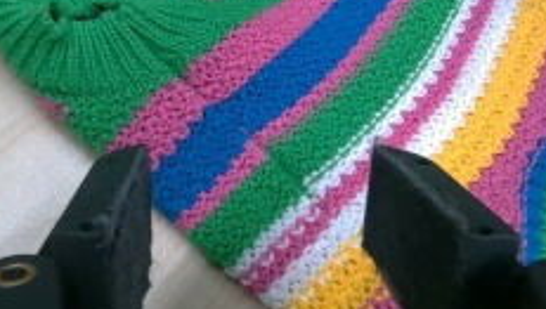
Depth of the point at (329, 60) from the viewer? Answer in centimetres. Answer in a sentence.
The distance from the camera to the point at (329, 60) is 16.0 cm.
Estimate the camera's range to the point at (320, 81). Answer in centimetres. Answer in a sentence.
From the viewpoint of this photo, the point at (320, 81) is 15.7 cm away.
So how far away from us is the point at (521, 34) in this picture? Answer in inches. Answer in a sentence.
Along the camera's viewing axis, the point at (521, 34) is 7.1 in out.
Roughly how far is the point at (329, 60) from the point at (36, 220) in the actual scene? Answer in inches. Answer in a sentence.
The estimated distance from the point at (36, 220) to the point at (329, 60) is 3.8 in.
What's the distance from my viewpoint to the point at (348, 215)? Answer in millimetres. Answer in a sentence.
Looking through the camera, the point at (348, 215) is about 141 mm away.
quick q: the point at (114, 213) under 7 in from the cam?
yep
